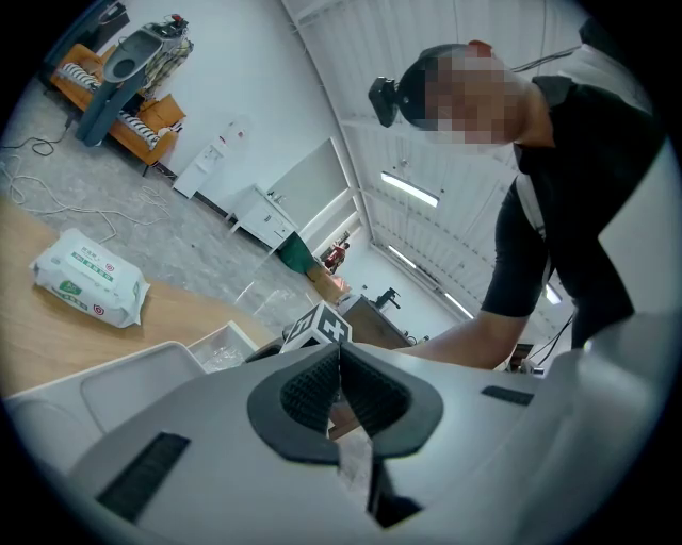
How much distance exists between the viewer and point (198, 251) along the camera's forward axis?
1169 millimetres

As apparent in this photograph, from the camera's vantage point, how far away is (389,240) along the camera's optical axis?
4907 mm

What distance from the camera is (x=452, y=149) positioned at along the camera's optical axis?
4.830ft

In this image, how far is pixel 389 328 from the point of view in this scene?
716 mm

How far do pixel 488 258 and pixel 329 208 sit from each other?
3.929m

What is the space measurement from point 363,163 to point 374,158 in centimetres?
49.0

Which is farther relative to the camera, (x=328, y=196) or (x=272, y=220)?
(x=328, y=196)

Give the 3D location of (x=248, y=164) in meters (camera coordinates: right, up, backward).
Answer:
(-1.470, 1.675, -2.114)

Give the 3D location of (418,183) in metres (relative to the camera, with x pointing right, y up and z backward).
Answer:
(1.498, 1.629, -2.698)

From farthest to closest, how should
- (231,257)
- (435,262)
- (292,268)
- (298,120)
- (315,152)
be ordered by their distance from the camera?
(435,262), (292,268), (315,152), (298,120), (231,257)

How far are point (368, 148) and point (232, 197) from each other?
9.167 feet

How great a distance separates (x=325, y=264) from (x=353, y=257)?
98.5cm

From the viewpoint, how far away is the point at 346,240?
5236mm

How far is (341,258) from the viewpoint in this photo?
495.7 cm

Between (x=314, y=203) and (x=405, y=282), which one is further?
(x=405, y=282)

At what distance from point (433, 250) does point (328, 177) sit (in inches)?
131.89

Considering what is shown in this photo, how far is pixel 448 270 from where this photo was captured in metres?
4.188

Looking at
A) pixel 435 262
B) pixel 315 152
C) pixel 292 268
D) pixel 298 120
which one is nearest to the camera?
pixel 298 120

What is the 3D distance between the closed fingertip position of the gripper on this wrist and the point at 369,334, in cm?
70.9

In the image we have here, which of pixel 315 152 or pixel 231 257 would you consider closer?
pixel 231 257

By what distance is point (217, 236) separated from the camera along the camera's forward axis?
5.596 feet

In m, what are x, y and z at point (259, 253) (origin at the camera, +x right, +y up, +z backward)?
(-1.385, 0.246, -2.579)

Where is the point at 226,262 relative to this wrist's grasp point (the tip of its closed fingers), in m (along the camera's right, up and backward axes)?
(-1.203, 0.114, -1.372)

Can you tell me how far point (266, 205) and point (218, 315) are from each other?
2.477 m

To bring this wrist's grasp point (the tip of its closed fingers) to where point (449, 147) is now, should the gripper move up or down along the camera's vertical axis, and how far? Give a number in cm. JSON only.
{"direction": "up", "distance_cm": 156.8}

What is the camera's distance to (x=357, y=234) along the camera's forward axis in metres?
5.346

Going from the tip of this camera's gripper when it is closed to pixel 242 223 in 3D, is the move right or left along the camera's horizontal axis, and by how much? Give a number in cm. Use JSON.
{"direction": "left", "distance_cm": 155.5}
